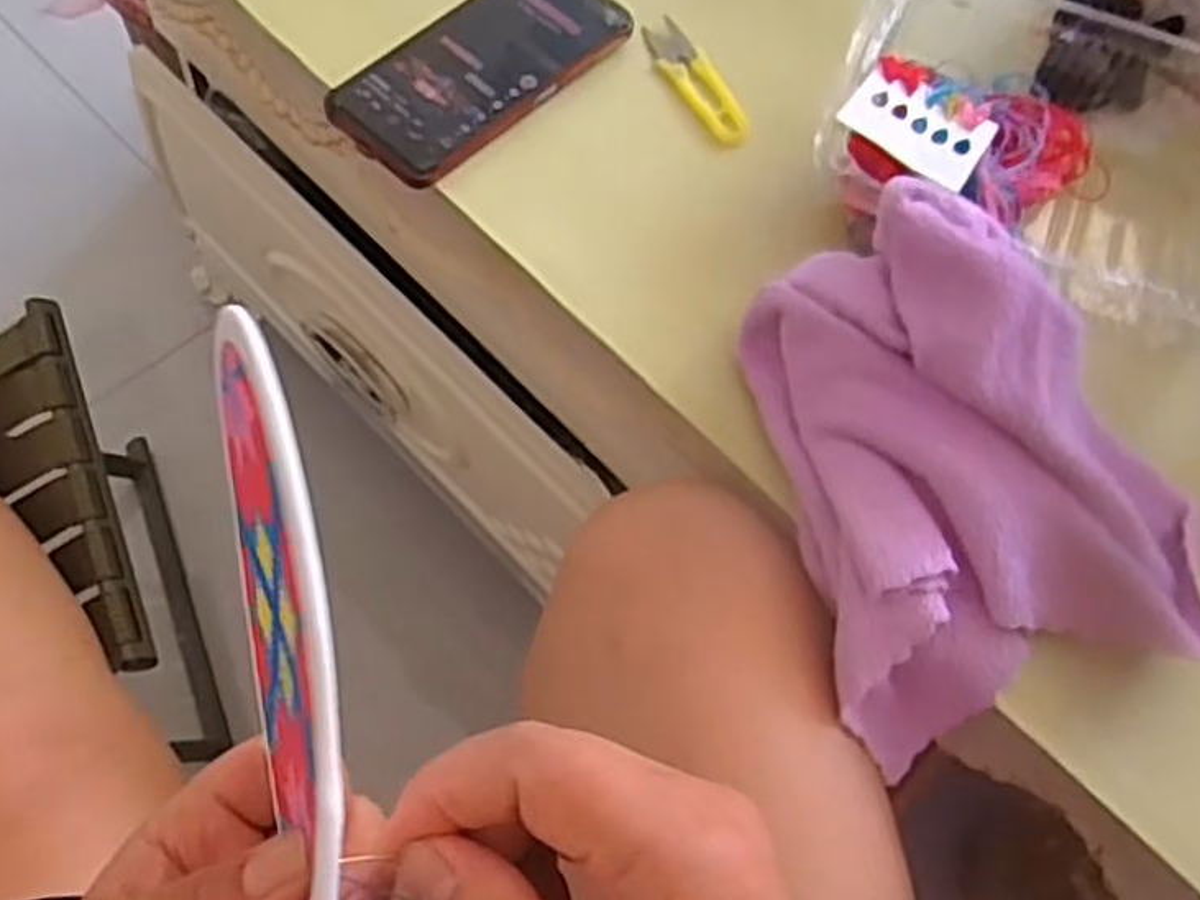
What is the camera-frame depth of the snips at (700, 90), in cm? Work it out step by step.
Edges: (647, 25), (743, 143)
Actual span across the line of sight: about 8.2 cm
Span in the image = sqrt((743 - 647)^2 + (143 - 25)^2) = 152 px
Focal length: about 1030 px
Distance = focal length * actual span / span in the image = 1030 * 8.2 / 152 = 55.6 cm
